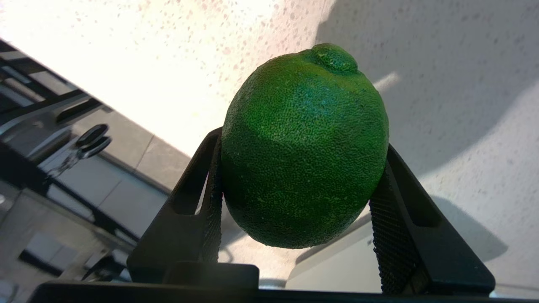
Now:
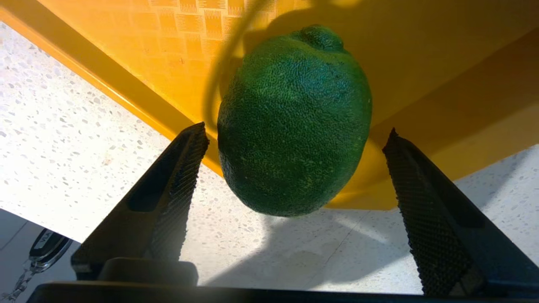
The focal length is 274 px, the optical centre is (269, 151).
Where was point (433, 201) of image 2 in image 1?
on the gripper
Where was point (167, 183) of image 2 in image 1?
on the gripper
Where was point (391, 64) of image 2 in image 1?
out of view
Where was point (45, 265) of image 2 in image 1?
[87, 153]
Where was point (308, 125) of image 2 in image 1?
moved
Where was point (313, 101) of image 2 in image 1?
moved
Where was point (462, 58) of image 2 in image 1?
out of view
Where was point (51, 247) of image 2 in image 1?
[92, 140]
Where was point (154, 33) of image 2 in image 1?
out of view
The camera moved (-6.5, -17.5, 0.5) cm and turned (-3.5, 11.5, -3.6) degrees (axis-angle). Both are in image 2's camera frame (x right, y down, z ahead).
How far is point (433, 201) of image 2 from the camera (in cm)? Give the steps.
In image 1: it moves with the camera, so can't triangulate
Depth by eye ~ 8.6 cm
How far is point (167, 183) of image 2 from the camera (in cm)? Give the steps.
In image 1: it moves with the camera, so can't triangulate
Depth by eye ~ 8.9 cm
